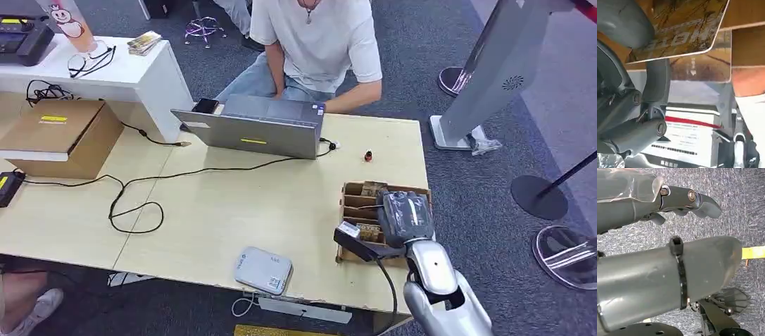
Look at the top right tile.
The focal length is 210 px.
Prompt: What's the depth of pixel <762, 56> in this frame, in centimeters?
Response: about 15.9 centimeters

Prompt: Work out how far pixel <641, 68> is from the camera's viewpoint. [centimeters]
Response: about 18.2 centimeters

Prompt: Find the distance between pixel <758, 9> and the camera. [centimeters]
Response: about 13.6 centimeters

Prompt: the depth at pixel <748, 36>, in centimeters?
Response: about 16.6 centimeters

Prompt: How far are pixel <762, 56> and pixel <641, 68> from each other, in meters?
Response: about 0.094 meters

